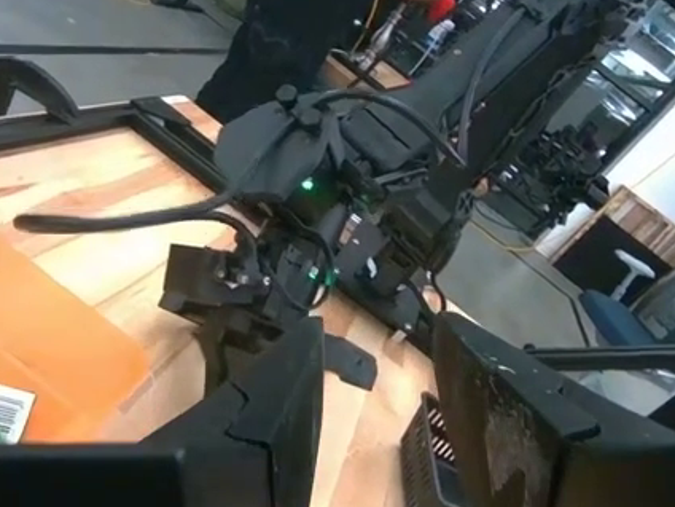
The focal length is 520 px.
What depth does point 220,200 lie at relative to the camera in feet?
1.007

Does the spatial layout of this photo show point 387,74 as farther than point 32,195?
Yes

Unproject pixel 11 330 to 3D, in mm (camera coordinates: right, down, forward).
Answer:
(-204, 48, 321)

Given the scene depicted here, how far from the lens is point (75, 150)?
0.537 meters

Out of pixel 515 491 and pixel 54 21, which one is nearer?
pixel 515 491

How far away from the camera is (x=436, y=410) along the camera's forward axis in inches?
19.31

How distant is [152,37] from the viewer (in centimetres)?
359.4

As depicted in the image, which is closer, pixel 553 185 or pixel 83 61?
pixel 553 185

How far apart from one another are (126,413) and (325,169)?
0.213 m

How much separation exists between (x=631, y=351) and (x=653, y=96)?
154.91 inches

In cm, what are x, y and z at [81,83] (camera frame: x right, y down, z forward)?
(-127.1, -84.4, 253.6)

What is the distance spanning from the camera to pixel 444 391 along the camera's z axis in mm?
98

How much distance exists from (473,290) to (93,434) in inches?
118.73

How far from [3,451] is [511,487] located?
0.063m

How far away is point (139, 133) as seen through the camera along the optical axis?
2.115 feet

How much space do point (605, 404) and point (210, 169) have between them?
627mm

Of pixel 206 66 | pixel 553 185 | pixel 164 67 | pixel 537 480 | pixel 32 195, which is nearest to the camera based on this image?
pixel 537 480

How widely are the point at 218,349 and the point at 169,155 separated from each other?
356 mm

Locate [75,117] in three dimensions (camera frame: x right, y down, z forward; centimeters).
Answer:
(-28.1, -14.6, 54.7)

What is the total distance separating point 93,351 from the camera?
1.009ft

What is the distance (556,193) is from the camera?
1846 mm

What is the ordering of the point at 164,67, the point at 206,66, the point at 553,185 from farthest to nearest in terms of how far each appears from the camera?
the point at 206,66 → the point at 164,67 → the point at 553,185

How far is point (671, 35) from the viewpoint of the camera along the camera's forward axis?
11.932 feet
